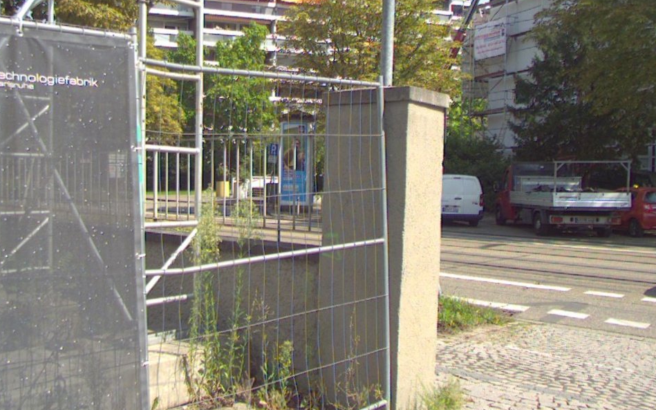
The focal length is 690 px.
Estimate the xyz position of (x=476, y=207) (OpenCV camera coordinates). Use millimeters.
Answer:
(4949, 78, 24879)

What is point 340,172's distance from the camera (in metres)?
4.38

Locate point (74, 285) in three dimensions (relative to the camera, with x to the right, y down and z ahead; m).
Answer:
(-2.39, 0.74, 6.22)

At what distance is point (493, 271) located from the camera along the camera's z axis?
12.7m

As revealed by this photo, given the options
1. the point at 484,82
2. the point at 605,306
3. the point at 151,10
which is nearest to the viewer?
the point at 151,10

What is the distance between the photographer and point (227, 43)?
50.6 metres

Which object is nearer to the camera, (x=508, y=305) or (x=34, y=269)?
(x=34, y=269)

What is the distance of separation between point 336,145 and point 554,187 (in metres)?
18.8

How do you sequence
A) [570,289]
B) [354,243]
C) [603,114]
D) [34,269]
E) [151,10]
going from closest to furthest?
[354,243] < [151,10] < [34,269] < [570,289] < [603,114]

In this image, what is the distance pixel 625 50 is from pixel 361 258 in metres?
21.9

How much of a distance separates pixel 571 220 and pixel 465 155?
13.2 meters

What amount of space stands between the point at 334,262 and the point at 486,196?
21.3m

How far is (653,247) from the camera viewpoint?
18284mm

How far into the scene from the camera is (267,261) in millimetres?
4845

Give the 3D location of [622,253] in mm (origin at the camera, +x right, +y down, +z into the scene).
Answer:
(6170, 979, 16168)

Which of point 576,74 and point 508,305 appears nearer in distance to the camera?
point 508,305

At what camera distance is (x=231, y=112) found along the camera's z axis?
1916 inches

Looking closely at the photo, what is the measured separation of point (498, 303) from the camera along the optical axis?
399 inches

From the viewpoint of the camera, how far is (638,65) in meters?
24.5

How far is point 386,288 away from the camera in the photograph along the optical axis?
31.4ft

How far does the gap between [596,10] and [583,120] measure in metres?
5.58

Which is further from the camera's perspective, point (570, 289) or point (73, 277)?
point (570, 289)

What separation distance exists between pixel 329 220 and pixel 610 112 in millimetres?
24390
